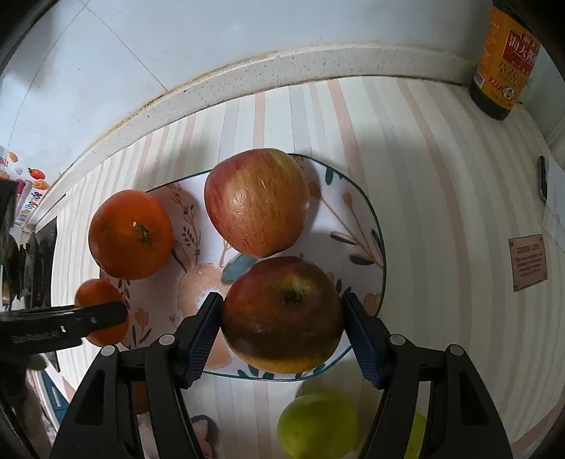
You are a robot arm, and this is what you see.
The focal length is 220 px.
Question: Locate a dark red apple with one point.
Answer: (x=283, y=314)

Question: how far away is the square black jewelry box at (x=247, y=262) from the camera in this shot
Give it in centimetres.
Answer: Not visible.

Question: Give the pixel coordinates of the striped cloth.
Answer: (x=441, y=212)

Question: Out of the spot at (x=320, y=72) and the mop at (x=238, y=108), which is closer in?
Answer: Not in the image.

Question: Guess how far the spot at (x=236, y=226) is from the lens. Give it in centimetres.
Answer: Approx. 11.0 centimetres.

